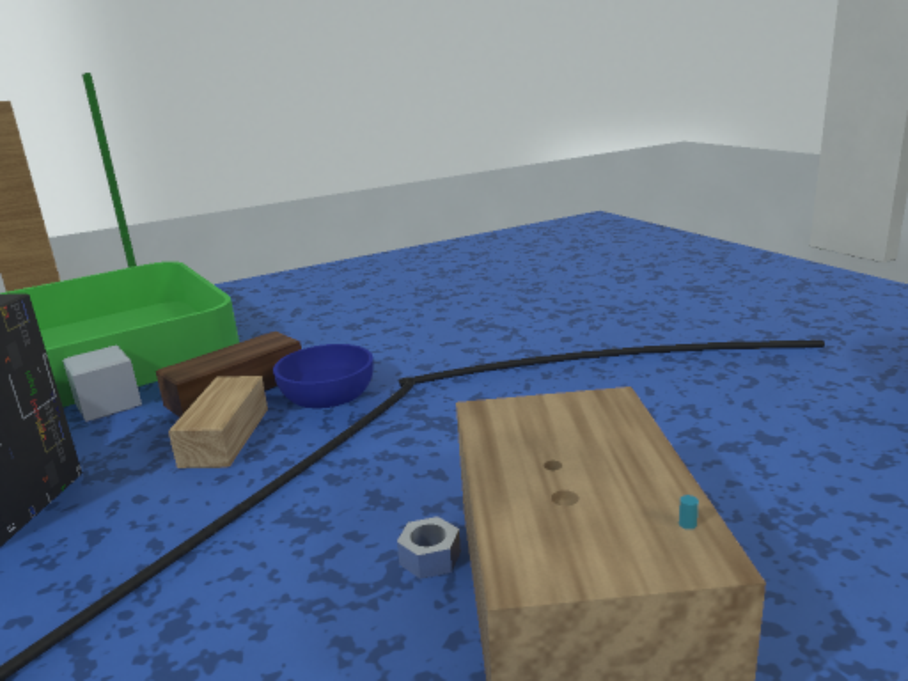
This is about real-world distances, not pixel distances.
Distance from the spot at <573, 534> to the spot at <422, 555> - 73 mm
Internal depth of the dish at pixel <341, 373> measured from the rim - 13 mm
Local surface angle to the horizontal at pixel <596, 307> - 0 degrees
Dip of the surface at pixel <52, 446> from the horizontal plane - 90 degrees
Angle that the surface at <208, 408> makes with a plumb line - 90 degrees
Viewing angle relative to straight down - 68 degrees
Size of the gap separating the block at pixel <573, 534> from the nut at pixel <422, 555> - 3 mm
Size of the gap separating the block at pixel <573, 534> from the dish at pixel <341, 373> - 112 mm
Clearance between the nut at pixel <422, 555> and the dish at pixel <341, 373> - 120 mm
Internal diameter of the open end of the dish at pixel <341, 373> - 49 mm
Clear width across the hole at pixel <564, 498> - 8 mm
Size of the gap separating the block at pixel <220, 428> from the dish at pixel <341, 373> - 8 mm
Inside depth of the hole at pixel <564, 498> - 3 mm
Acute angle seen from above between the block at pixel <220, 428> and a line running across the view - 86 degrees
